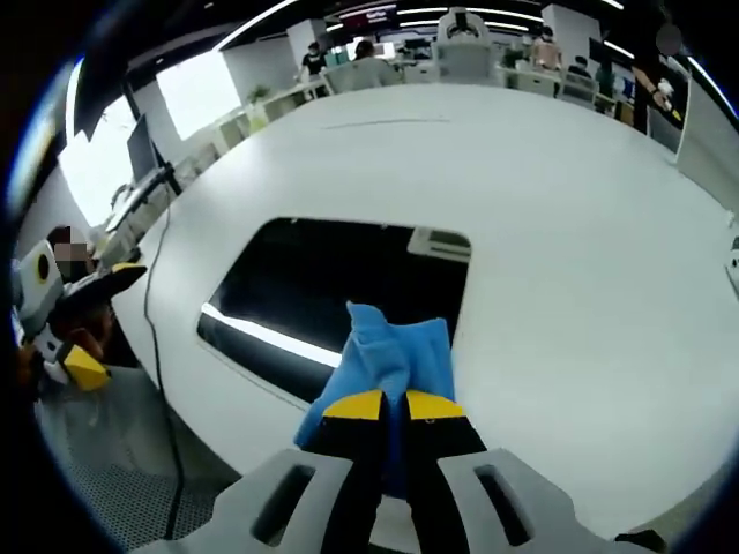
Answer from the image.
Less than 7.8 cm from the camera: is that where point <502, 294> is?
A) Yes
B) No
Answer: B
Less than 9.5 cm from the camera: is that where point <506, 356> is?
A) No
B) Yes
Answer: A
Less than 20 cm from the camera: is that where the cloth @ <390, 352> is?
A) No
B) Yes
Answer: B
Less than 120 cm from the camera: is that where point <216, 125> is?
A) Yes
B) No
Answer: B
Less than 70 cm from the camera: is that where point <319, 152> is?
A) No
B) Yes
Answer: B
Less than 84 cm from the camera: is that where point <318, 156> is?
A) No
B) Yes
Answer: B
